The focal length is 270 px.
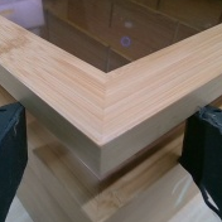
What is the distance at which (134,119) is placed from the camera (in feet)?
0.250

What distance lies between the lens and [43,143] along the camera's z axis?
0.097 m

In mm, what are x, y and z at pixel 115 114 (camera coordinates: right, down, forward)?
(1, 1, 77)

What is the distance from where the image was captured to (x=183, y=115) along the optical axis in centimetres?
9.2

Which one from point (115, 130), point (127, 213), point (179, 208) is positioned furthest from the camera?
point (179, 208)

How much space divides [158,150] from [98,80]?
34mm

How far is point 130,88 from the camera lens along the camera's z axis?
0.087 metres

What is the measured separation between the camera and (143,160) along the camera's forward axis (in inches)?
3.82

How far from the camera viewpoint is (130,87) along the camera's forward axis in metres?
0.087

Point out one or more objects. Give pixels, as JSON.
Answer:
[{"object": "glass-window lid", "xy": [113, 82]}]

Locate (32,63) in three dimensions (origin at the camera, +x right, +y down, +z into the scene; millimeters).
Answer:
(-28, -17, 95)

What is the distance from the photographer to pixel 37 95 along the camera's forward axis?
82mm

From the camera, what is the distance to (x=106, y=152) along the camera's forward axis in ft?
0.233

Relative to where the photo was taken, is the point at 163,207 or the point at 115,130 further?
the point at 163,207

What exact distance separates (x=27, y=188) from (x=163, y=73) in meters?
0.089

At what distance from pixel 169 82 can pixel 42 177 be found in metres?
0.056

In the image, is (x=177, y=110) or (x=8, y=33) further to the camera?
(x=8, y=33)

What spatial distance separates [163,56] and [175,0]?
202mm
